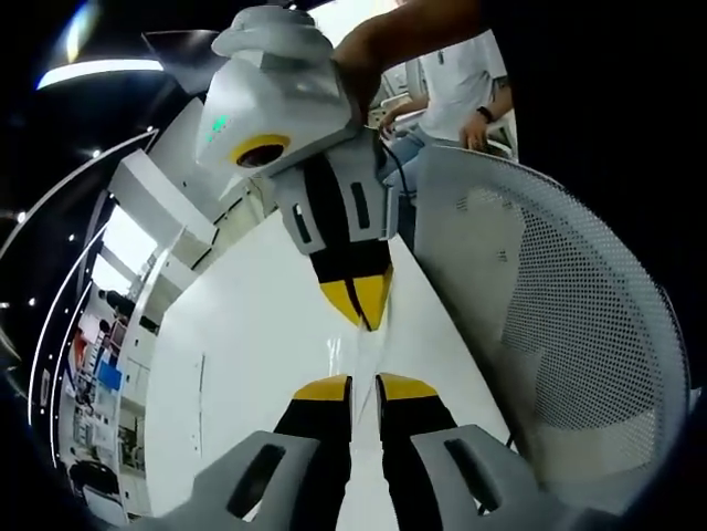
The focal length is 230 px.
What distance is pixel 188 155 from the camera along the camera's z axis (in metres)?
3.414

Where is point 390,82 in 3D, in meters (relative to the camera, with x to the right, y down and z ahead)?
(0.483, -2.874, 2.801)

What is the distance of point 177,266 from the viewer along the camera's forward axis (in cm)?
259.7

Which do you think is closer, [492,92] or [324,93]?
[324,93]

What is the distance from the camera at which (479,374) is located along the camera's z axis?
0.219m

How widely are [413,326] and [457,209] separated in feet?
0.525

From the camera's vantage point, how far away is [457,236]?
0.890 ft

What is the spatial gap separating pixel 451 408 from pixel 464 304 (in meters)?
0.136

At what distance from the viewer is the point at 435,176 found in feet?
0.883

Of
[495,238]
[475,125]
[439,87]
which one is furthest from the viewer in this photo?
[439,87]

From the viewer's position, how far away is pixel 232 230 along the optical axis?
11.652 feet

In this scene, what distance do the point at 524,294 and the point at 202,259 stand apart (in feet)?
15.056

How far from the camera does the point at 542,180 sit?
141 mm

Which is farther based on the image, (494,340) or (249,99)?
(494,340)

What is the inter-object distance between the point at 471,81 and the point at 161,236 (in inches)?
188.25

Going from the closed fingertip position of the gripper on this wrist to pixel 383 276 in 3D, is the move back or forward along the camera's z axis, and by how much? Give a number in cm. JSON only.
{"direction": "forward", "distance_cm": 2.9}

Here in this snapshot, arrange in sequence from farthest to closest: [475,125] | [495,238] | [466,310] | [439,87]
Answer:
[439,87] > [475,125] > [466,310] > [495,238]

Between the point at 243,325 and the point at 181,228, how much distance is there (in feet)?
13.226

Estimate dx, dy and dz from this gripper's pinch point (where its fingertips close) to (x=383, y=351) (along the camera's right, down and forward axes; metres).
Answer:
(0.035, 0.063, 0.174)

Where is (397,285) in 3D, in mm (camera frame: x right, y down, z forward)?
(57, 29, 350)

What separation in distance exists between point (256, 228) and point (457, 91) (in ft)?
3.086

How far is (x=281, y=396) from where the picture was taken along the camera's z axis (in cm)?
32.6

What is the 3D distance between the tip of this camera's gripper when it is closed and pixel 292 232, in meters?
0.099

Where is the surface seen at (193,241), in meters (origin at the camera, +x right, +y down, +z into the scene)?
(-2.937, -0.442, 3.378)

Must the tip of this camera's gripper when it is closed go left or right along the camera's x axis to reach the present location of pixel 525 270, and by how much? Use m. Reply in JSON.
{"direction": "right", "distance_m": 0.164}

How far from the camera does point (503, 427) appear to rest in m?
0.168

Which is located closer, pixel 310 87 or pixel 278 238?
pixel 310 87
